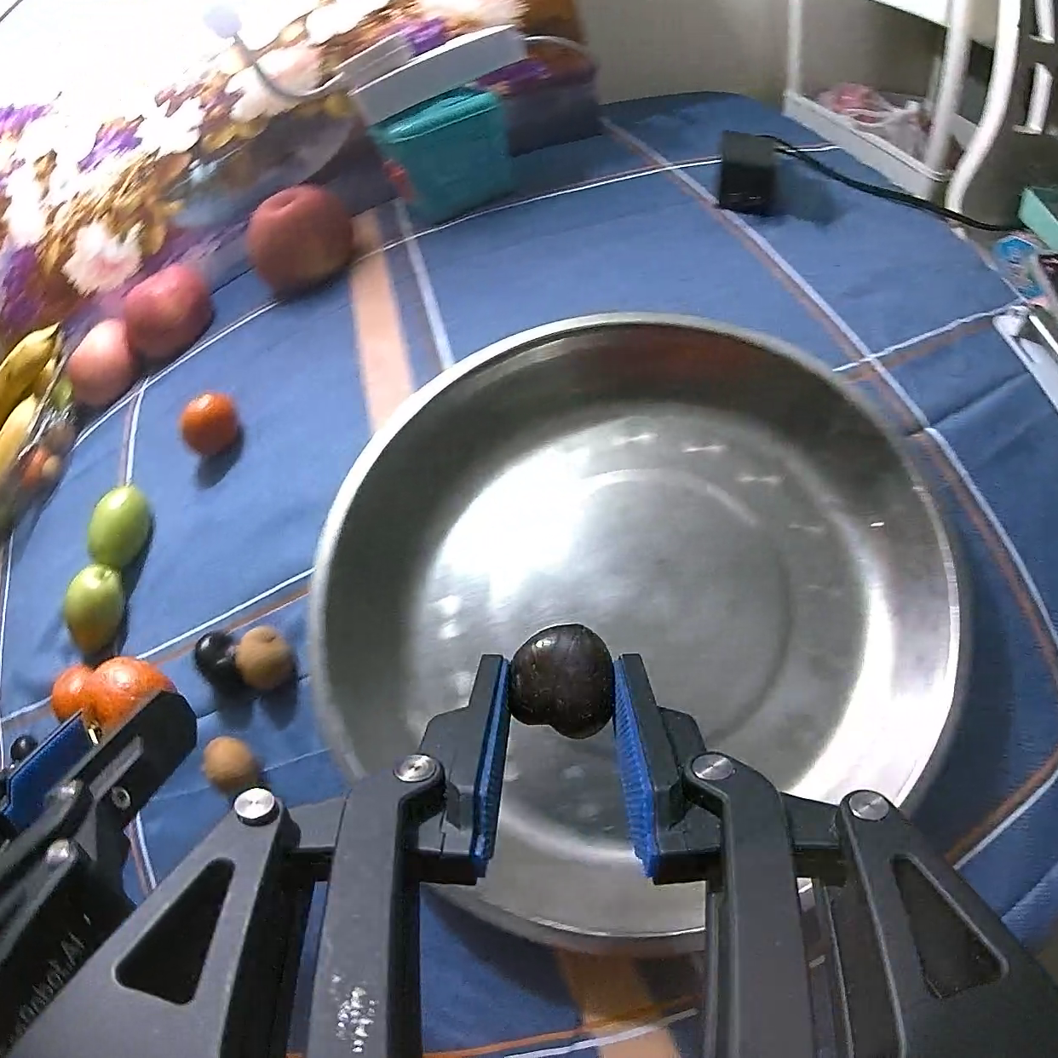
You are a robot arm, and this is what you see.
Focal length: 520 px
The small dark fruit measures 2.3 cm across.
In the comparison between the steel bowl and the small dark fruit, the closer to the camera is the small dark fruit.
